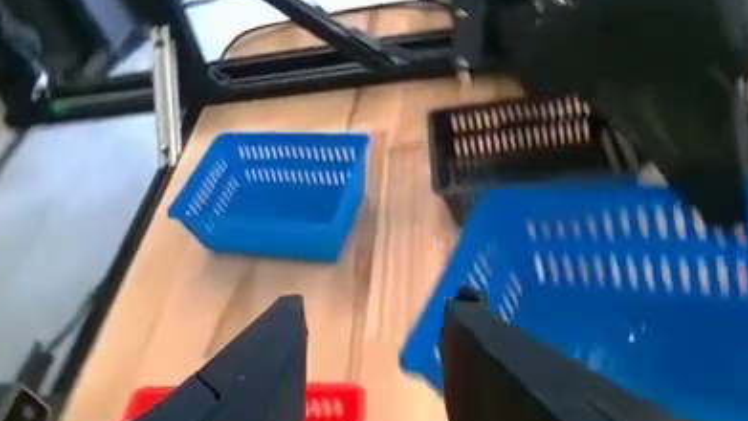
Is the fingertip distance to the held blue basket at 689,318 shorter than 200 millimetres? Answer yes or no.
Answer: No.
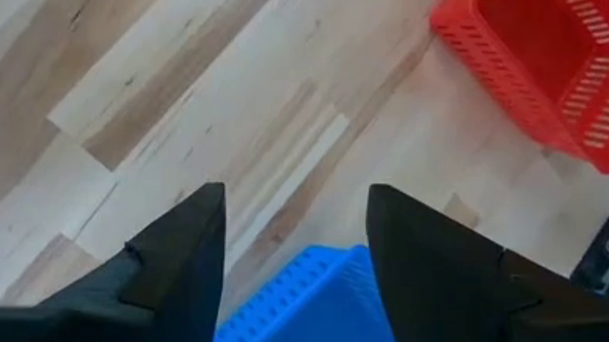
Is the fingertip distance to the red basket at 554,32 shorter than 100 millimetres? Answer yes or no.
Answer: No.
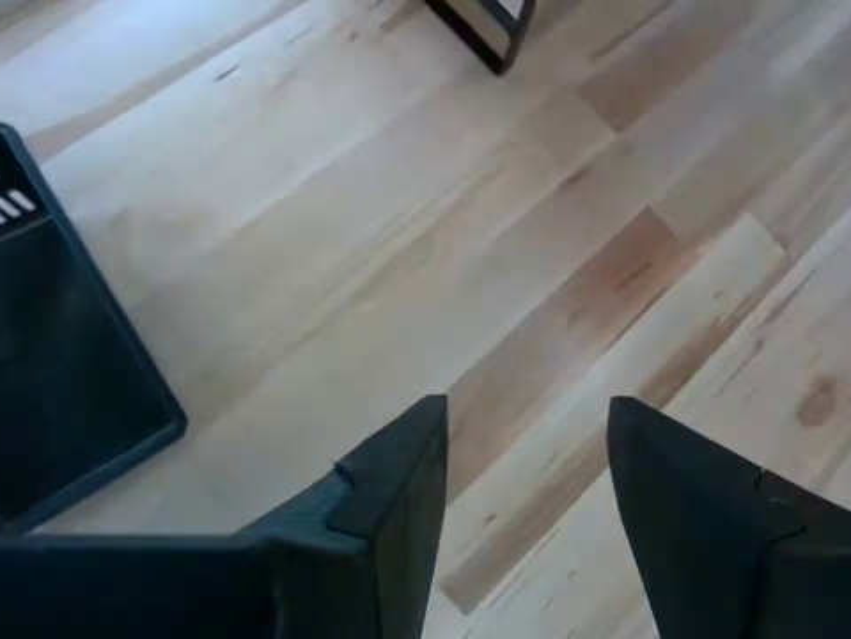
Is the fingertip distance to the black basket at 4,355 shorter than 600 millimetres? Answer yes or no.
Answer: Yes.
